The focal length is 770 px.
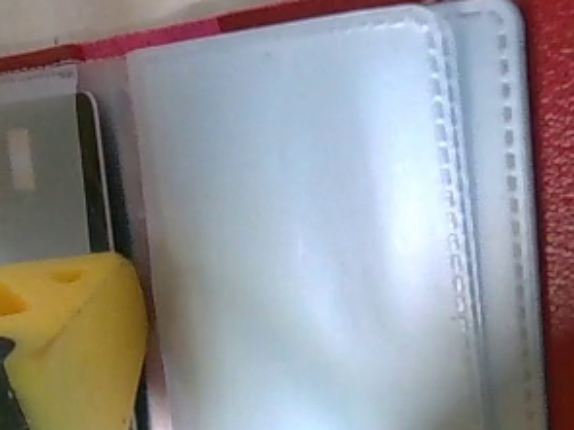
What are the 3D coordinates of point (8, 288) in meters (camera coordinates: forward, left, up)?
(0.105, 0.036, -0.010)

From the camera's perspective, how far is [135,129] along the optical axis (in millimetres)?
119

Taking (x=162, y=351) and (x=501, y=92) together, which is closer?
(x=501, y=92)

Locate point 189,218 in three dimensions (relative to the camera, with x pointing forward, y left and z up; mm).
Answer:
(110, 13, -1)

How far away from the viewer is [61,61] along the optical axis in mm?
133

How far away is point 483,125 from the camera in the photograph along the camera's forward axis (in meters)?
0.073

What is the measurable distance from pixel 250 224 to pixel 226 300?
13mm

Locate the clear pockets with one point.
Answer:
(300, 275)

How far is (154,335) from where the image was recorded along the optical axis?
4.86 inches

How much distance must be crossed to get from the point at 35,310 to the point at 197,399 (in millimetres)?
29

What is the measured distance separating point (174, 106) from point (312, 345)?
38mm

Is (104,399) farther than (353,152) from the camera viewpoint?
Yes

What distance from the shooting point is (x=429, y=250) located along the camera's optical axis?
7.9 centimetres

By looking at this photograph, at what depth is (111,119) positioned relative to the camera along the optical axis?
4.91 inches

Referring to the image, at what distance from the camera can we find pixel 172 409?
0.123 meters

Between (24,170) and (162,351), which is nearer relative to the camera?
(162,351)

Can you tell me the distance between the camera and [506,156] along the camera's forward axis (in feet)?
0.235

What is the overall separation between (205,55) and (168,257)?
0.104 ft
